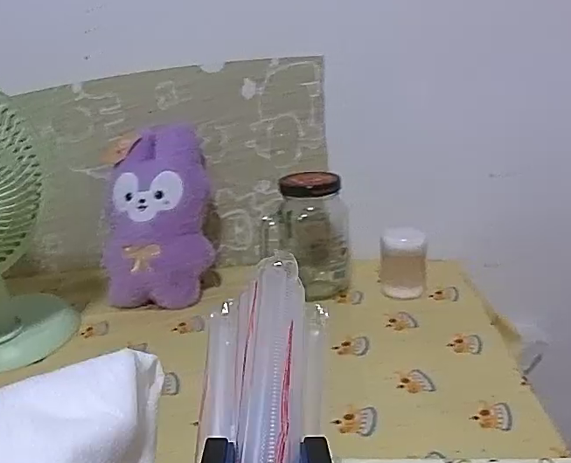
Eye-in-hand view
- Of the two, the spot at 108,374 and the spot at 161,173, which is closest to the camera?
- the spot at 108,374
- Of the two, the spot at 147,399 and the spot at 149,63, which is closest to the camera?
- the spot at 147,399
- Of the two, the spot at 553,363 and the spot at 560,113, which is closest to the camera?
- the spot at 560,113
